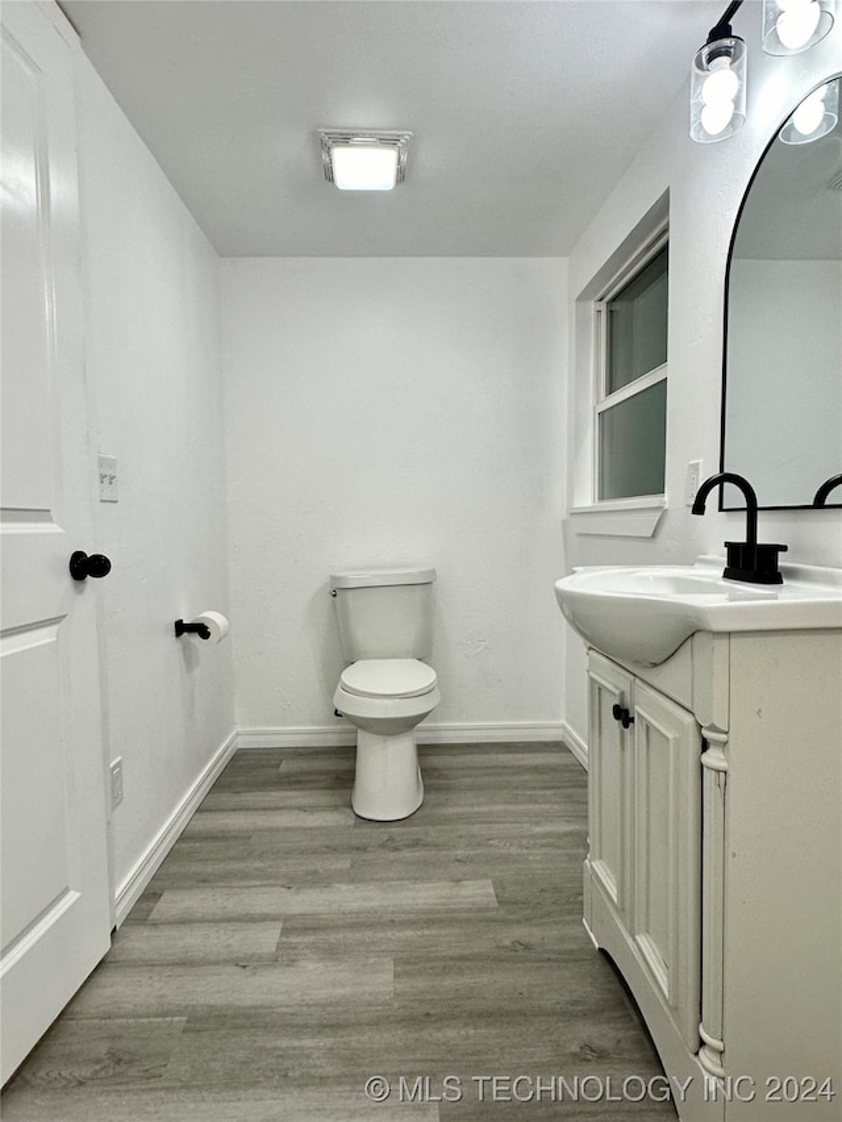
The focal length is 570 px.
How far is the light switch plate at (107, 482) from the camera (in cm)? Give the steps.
Edges: (106, 456), (108, 503)
Physical span ≈ 11.8 cm
Span in pixels = √((108 − 106)² + (503 − 456)²) = 47 px
Distance from the camera = focal length × physical span / span in pixels = 570 × 11.8 / 47 = 143.1 cm
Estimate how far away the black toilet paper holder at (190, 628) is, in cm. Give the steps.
Edges: (174, 628), (210, 631)
Physical span ≈ 11.9 cm
Span in pixels = √((210 − 174)² + (631 − 628)²) = 36 px
Distance from the camera = focal length × physical span / span in pixels = 570 × 11.9 / 36 = 188.4 cm
